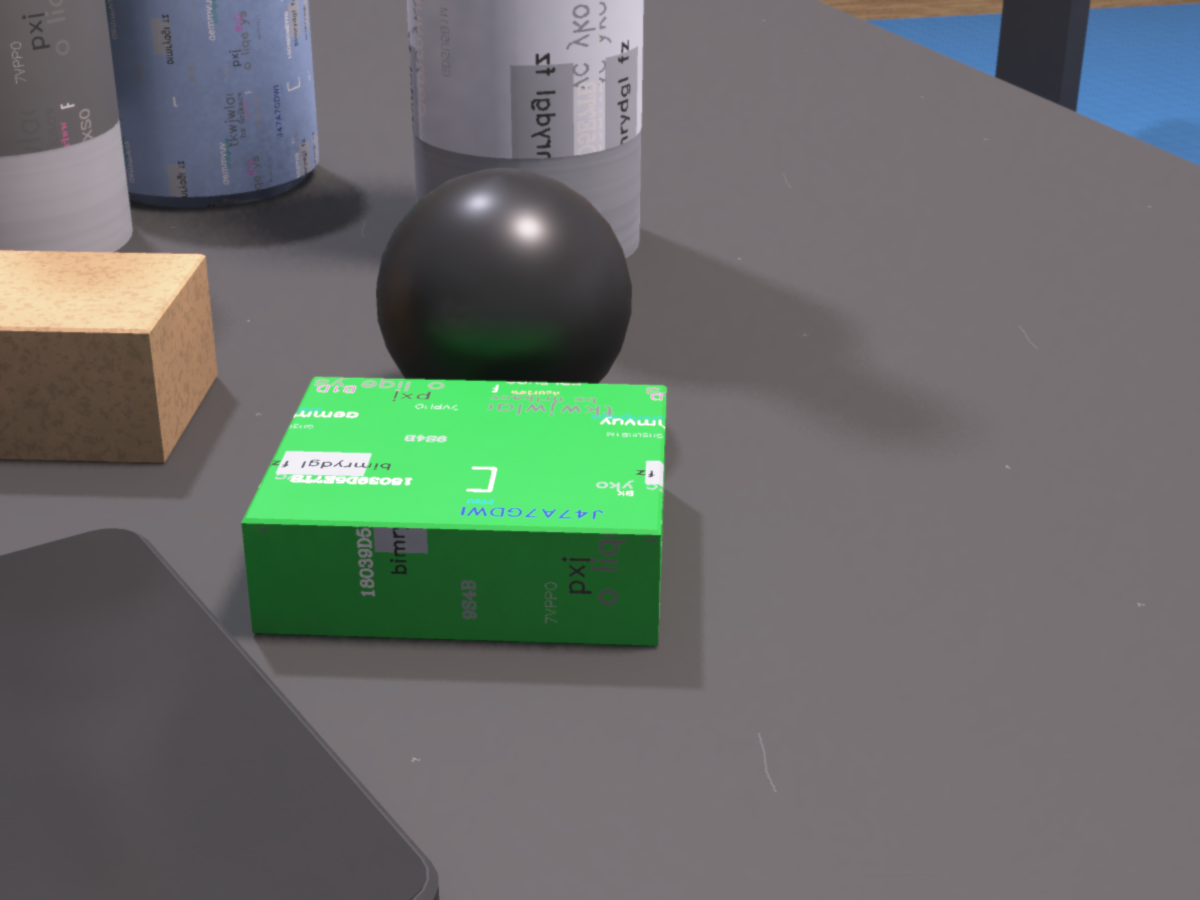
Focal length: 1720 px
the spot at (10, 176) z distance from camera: 54.2 cm.
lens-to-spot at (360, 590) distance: 35.7 cm.
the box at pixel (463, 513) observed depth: 35.4 cm.
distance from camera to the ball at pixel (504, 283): 41.6 cm.
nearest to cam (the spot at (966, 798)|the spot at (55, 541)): The spot at (966, 798).
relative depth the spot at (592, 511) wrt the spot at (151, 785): 5.1 cm.
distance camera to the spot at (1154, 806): 31.3 cm.
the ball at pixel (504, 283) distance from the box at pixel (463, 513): 8.2 cm.
